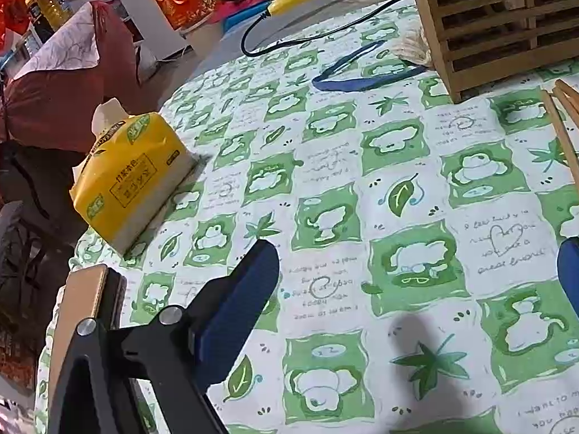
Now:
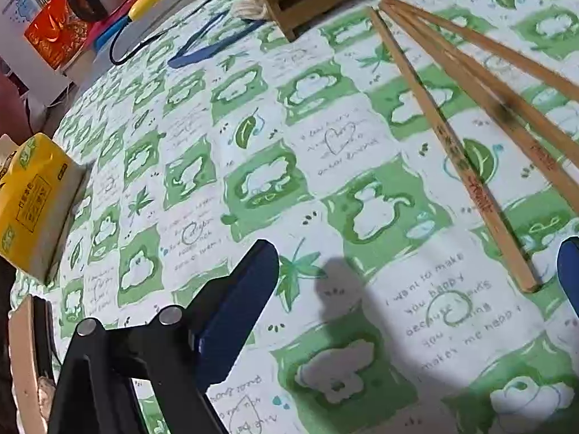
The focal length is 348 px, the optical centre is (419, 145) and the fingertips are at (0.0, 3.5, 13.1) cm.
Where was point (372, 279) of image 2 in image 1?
[511, 390]
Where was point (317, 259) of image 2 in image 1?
[462, 359]
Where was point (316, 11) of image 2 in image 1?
[487, 79]
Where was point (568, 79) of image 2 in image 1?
out of view
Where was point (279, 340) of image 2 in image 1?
[400, 421]
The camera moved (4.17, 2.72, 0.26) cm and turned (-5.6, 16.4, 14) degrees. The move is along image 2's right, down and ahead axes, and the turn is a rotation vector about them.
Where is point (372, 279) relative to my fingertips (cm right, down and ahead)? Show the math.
Same point in image 1: (511, 390)
Lens distortion: too large to triangulate
Estimated depth ≈ 12.3 cm
Right of the camera ≈ -1.7 cm
Down from the camera ≈ 5.0 cm
Offset = (right, down, depth) - fingertips = (-1.7, 5.0, 12.3) - (0.0, 3.5, 13.1) = (-1.7, 1.5, -0.8) cm
Between the fingers? maybe
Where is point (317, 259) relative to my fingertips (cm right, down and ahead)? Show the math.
Same point in image 1: (462, 359)
Lens distortion: too large to triangulate
Estimated depth ≈ 13.1 cm
Right of the camera ≈ -4.1 cm
Down from the camera ≈ 4.6 cm
Offset = (right, down, depth) - fingertips = (-4.1, 4.6, 13.1) - (0.0, 3.5, 13.1) = (-4.1, 1.1, 0.0) cm
Between the fingers? maybe
